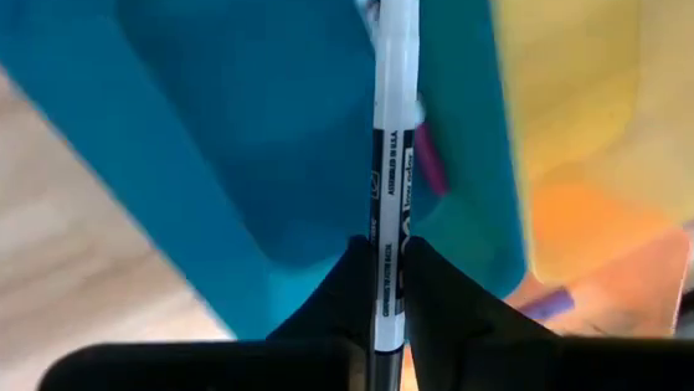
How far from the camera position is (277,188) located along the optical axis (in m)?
0.204

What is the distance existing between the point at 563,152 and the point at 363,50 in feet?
0.469

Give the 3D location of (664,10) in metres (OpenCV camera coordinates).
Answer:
(0.166, -0.097, 0.206)

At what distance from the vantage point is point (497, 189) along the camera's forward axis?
168mm

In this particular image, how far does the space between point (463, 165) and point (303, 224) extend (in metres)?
0.089

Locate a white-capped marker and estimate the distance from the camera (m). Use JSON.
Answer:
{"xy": [392, 148], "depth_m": 0.094}

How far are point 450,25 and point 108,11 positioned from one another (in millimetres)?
126

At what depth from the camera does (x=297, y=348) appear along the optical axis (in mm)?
36

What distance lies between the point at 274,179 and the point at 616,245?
17.6 cm

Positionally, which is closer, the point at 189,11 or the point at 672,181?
the point at 189,11

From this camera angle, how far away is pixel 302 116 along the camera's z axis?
18.8 centimetres

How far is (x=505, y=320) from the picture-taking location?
0.207ft

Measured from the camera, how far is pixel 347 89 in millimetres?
188

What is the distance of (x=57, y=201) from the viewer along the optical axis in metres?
0.179

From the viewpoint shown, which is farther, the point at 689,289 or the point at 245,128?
the point at 689,289

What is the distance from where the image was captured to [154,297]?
0.218 meters

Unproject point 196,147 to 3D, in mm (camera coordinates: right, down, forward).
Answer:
(-69, -22, 183)

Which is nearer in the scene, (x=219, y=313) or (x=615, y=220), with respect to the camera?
(x=219, y=313)
